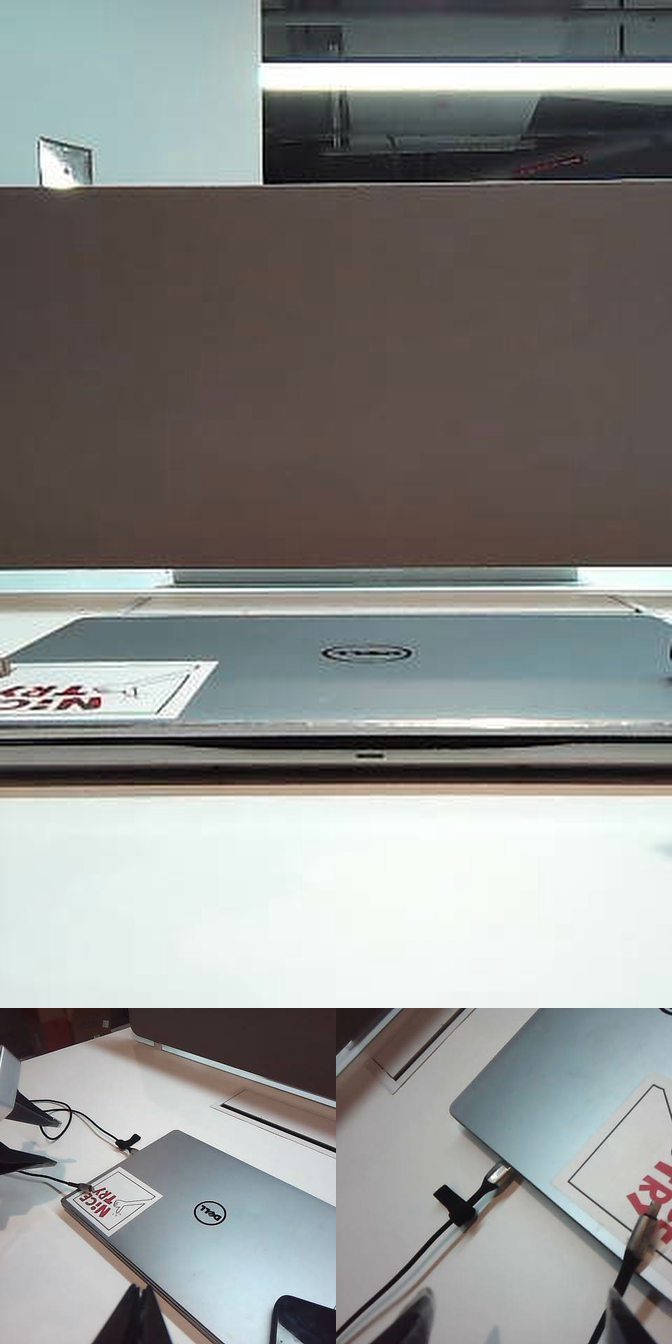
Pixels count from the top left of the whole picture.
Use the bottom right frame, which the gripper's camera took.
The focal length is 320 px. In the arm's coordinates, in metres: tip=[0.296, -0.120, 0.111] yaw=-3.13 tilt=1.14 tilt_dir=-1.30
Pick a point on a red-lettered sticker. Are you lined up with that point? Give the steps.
Red-lettered sticker: at (667, 1183)
Where the gripper would land, going straight down: (598, 1332)
Gap right in the picture ≈ 0.043 m
Gap up in the picture ≈ 0.065 m
Picture right, in the arm's axes = (cos(yaw), sin(yaw)) = (cos(-3.13), sin(-3.13)) = (-1.000, -0.012)
Picture up, in the arm's axes = (-sin(yaw), cos(yaw)) = (0.012, -1.000)
Move = gap right * picture right + gap up * picture up = 0.043 * (-1.000, -0.012) + 0.065 * (0.012, -1.000) = (-0.042, -0.066) m
Goal = tip + move = (0.296, -0.120) + (-0.042, -0.066) = (0.254, -0.186) m
Distance to move = sqrt((-0.042)^2 + (-0.066)^2) = 0.078 m
Lined up (within 0.02 m)? 0.078 >= 0.02, so no
